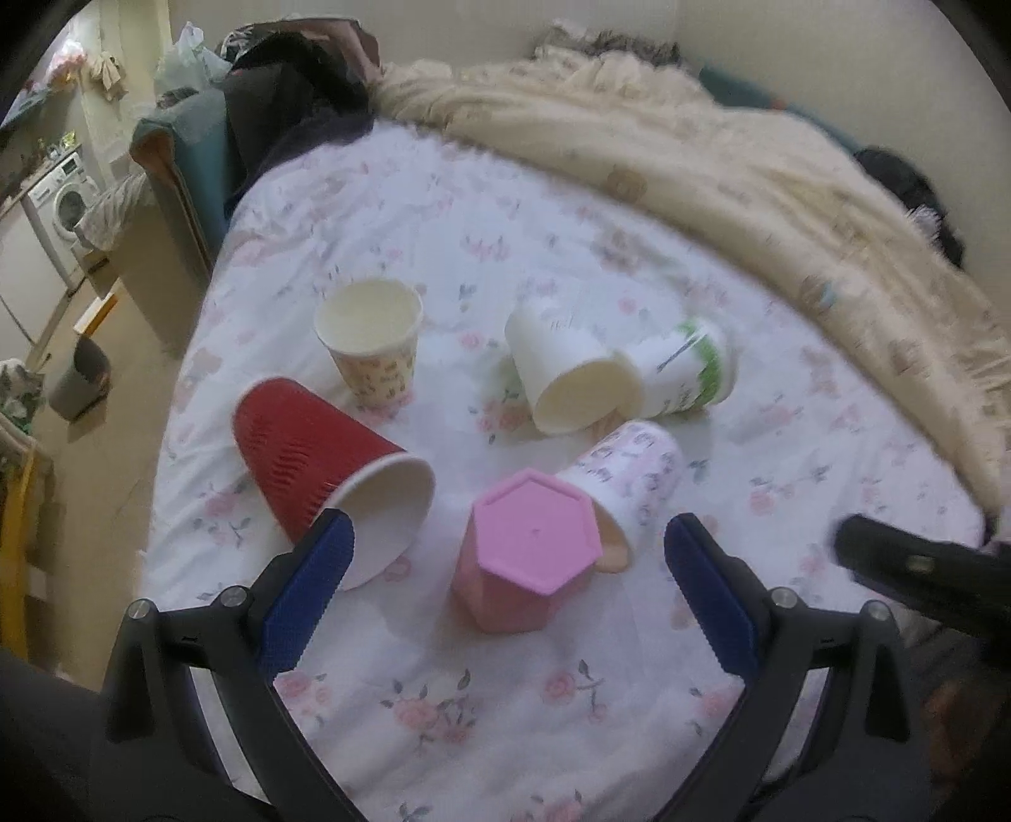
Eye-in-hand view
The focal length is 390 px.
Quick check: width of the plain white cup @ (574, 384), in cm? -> Roughly 5.8 cm.
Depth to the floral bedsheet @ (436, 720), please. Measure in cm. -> Roughly 15.5 cm.
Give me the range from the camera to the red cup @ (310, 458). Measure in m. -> Roughly 0.163 m.
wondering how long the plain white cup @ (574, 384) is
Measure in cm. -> Roughly 9.2 cm.
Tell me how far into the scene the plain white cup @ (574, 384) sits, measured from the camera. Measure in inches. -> Roughly 9.3 in.
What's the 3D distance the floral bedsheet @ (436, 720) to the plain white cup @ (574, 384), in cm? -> Roughly 21.3 cm.
